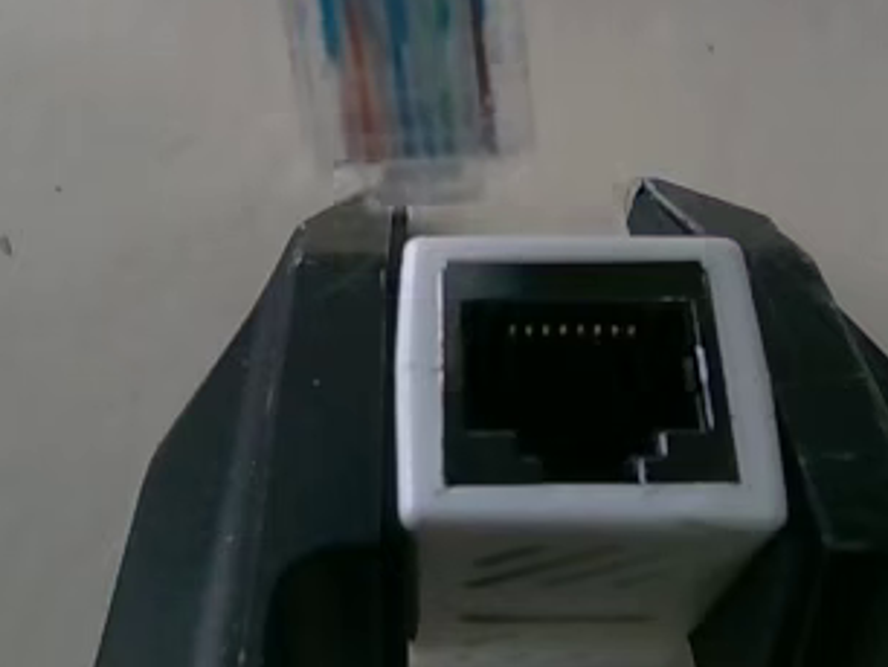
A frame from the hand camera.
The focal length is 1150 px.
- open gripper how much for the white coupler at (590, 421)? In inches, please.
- around 0.8 in
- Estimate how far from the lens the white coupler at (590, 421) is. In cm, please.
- around 7.1 cm
